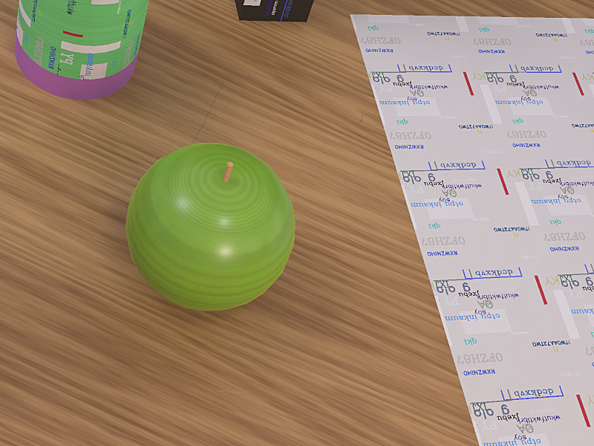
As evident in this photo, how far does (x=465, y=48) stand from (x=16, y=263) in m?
0.285

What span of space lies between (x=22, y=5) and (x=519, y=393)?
0.292 m

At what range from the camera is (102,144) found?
663 mm

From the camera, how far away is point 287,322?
628 mm

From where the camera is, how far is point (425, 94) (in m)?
0.733

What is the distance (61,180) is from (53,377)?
0.105 m

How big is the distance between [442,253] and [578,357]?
0.081 meters

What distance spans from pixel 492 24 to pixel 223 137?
0.186 m

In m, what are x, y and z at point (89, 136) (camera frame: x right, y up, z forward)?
(-0.099, 0.041, 0.665)

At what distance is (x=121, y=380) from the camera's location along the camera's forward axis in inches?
23.26

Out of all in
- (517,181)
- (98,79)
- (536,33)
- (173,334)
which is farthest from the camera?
(536,33)

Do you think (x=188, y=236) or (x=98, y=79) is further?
(x=98, y=79)

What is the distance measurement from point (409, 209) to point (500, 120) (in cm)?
8.7

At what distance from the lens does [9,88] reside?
0.671 meters

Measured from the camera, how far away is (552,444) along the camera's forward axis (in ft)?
2.039

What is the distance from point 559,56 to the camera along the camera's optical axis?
30.49 inches

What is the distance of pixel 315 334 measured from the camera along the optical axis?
62.7cm

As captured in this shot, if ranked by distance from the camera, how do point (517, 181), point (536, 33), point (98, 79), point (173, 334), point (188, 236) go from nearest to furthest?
point (188, 236) < point (173, 334) < point (98, 79) < point (517, 181) < point (536, 33)

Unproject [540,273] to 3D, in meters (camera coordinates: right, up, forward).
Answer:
(0.119, -0.024, 0.679)

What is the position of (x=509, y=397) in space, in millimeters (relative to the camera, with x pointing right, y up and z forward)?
(96, -79, 631)

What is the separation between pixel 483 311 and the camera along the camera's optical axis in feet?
2.156
